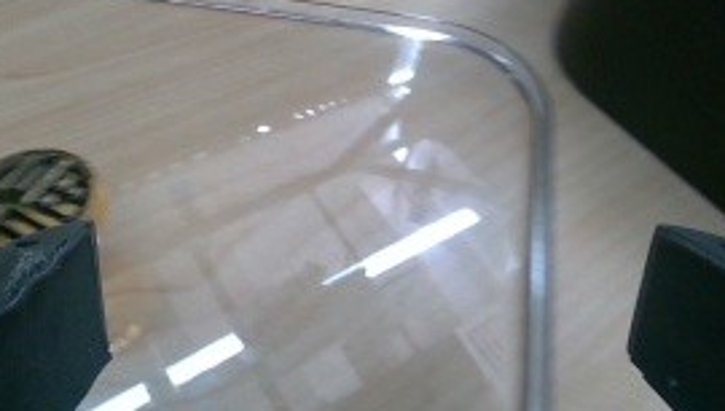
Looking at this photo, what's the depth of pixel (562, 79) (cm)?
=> approximately 21 cm
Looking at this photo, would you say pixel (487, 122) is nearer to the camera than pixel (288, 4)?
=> yes
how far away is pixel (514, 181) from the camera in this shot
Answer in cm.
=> approximately 18 cm
